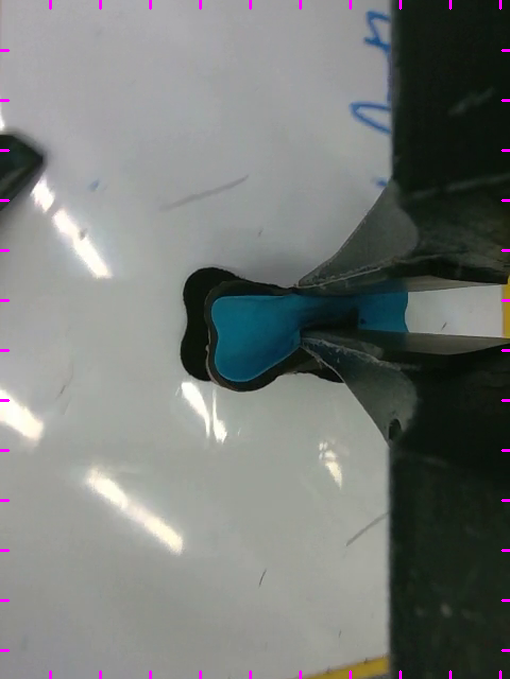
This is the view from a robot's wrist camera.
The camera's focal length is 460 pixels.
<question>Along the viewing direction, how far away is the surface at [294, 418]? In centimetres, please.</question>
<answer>Roughly 17.2 cm.</answer>
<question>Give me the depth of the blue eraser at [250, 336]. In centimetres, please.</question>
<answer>Somewhere near 13.9 cm.</answer>
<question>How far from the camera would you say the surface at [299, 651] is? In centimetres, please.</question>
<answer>It's roughly 17.7 cm from the lens.</answer>
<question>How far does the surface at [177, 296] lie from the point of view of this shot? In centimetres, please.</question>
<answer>15.6 cm, roughly.</answer>
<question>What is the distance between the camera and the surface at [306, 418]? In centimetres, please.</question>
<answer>The surface at [306, 418] sits about 17.3 cm away.</answer>
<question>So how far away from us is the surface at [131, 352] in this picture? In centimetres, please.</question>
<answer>15.2 cm from the camera.</answer>
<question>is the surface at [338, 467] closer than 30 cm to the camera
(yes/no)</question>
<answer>Yes.</answer>
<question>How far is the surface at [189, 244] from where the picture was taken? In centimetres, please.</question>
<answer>The depth is 15.7 cm.</answer>
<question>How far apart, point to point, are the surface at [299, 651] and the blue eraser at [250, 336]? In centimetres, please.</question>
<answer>I get 12.4 cm.</answer>
